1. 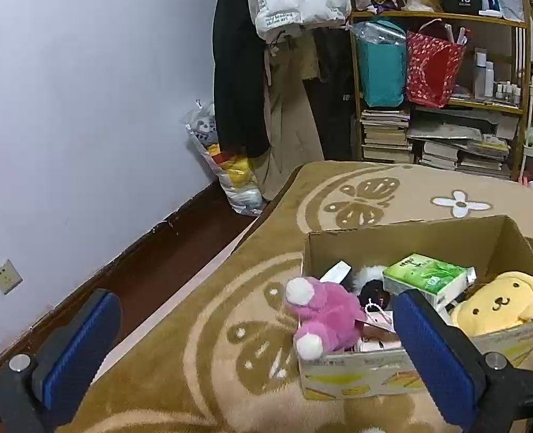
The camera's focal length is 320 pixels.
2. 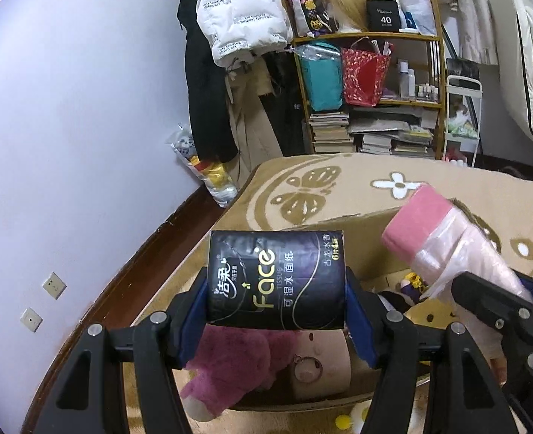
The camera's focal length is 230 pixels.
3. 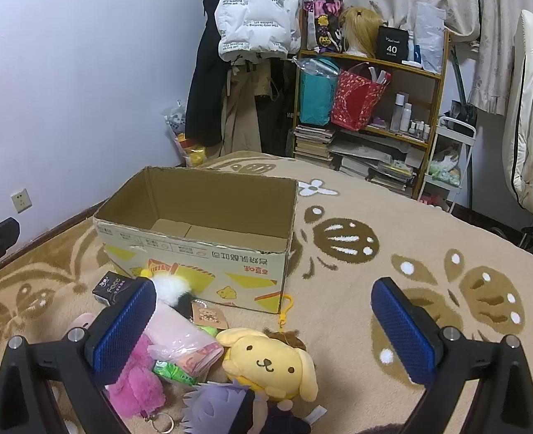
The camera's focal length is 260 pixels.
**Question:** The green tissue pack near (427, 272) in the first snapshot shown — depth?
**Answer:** The green tissue pack near (427, 272) in the first snapshot shown has a depth from the camera of 11.3 inches.

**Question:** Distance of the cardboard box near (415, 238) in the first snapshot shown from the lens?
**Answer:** The cardboard box near (415, 238) in the first snapshot shown appears at a camera distance of 12.9 inches.

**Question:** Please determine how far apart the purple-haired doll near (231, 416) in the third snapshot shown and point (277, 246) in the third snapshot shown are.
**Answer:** Between the purple-haired doll near (231, 416) in the third snapshot shown and point (277, 246) in the third snapshot shown, the distance is 10.5 inches.

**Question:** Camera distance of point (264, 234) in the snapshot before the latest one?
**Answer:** The distance from the camera to point (264, 234) in the snapshot before the latest one is 4.1 inches.

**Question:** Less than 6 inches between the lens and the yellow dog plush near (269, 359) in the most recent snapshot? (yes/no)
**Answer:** no

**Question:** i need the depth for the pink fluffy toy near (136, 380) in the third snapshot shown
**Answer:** Relative to the camera, the pink fluffy toy near (136, 380) in the third snapshot shown sits at a depth of 6.8 inches.

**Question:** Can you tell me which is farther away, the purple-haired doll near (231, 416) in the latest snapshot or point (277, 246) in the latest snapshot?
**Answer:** Between the purple-haired doll near (231, 416) in the latest snapshot and point (277, 246) in the latest snapshot, the greater distance from the camera belongs to point (277, 246) in the latest snapshot.

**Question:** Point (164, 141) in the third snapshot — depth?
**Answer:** The distance between the lens and point (164, 141) in the third snapshot is 51.7 inches.

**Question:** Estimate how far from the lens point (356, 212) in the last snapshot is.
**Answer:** The camera is separated from point (356, 212) in the last snapshot by 19.5 inches.

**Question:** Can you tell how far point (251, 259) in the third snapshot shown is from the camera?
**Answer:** Along the camera's viewing axis, point (251, 259) in the third snapshot shown is 9.9 inches out.

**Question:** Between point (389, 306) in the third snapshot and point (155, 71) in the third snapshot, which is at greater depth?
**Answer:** Of point (389, 306) in the third snapshot and point (155, 71) in the third snapshot, the one with the larger depth is point (155, 71) in the third snapshot.

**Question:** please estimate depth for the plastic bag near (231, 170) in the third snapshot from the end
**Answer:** Measured from the camera, the plastic bag near (231, 170) in the third snapshot from the end is 50.4 inches away.

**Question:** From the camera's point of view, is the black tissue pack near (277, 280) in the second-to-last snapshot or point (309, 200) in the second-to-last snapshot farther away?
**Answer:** Between point (309, 200) in the second-to-last snapshot and the black tissue pack near (277, 280) in the second-to-last snapshot, the more distant from the lens is point (309, 200) in the second-to-last snapshot.

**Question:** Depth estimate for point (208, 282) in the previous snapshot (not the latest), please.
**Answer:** The range from the camera to point (208, 282) in the previous snapshot (not the latest) is 3.9 inches.

